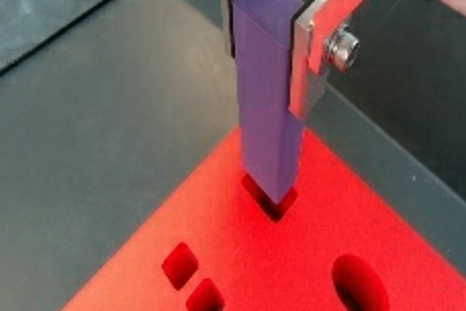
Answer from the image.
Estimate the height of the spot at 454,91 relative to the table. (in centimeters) 6 cm
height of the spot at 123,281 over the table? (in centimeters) 5 cm
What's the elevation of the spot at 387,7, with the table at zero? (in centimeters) 8 cm
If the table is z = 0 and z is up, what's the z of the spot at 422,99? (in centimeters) 4 cm
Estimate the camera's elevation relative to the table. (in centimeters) 25 cm
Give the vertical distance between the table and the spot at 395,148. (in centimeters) 0 cm
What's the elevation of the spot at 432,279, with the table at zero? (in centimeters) 5 cm
